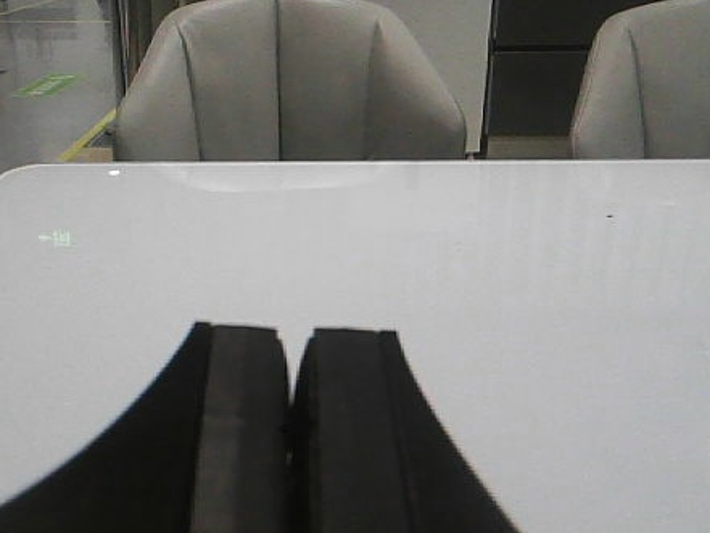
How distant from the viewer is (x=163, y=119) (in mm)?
1057

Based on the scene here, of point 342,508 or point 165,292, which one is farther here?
point 165,292

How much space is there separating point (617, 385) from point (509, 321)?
0.091m

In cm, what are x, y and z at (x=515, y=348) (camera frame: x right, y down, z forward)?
(10.4, 5.2, 52.7)

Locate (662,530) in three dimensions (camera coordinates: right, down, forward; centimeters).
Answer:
(13.8, 11.8, 38.1)

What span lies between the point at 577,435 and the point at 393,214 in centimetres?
34.8

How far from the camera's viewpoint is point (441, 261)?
0.656 m

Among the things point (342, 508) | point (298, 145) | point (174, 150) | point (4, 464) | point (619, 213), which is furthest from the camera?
point (298, 145)

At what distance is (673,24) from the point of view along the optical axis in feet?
3.528

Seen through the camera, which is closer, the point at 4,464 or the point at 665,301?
the point at 4,464

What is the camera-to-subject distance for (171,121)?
1.068 meters

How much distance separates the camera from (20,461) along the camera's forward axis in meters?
0.412

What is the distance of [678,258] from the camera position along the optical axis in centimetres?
66.6

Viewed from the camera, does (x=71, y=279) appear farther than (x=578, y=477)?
Yes

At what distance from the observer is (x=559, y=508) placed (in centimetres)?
39.3

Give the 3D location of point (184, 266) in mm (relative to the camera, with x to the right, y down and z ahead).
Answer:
(-140, 0, 641)

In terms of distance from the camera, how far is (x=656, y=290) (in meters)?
0.609

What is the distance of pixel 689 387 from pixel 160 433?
1.518 feet

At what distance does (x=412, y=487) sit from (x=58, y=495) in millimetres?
34

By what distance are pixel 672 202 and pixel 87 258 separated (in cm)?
55.0

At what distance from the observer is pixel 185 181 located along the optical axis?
2.774 feet

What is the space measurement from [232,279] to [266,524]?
0.550 meters

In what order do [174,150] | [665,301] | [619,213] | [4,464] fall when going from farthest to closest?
1. [174,150]
2. [619,213]
3. [665,301]
4. [4,464]
